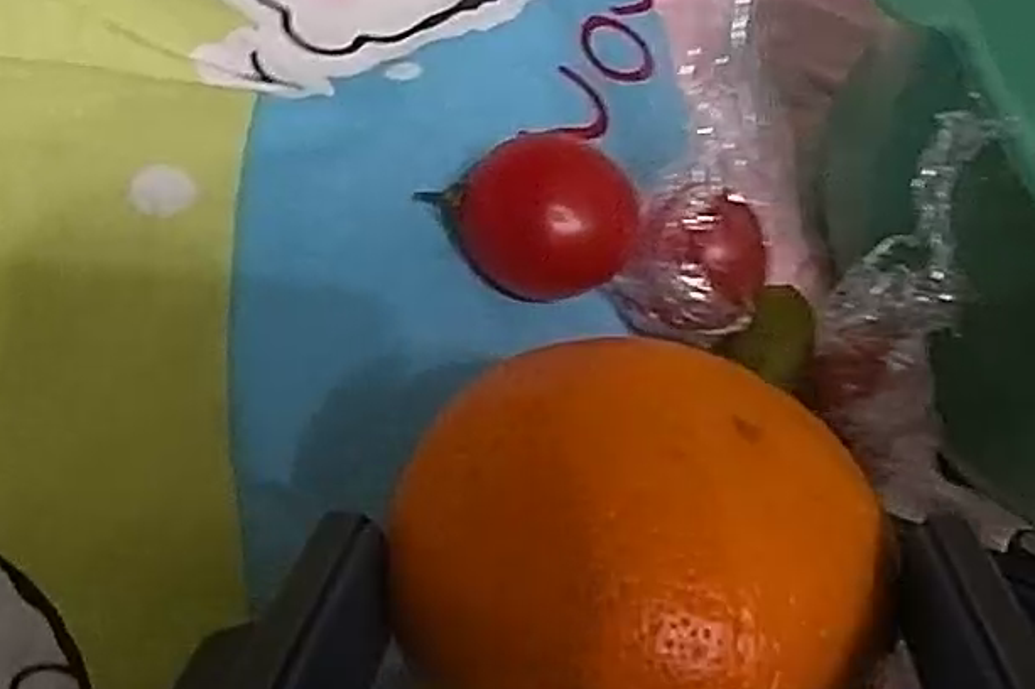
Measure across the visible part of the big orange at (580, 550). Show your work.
Physical size ~ 5.7 cm
Endpoints: (390, 508), (886, 620)
Apparent size = sqrt((886 - 390)**2 + (620 - 508)**2) = 508 px
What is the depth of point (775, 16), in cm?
33.0
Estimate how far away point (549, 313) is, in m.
0.203
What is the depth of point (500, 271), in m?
0.192
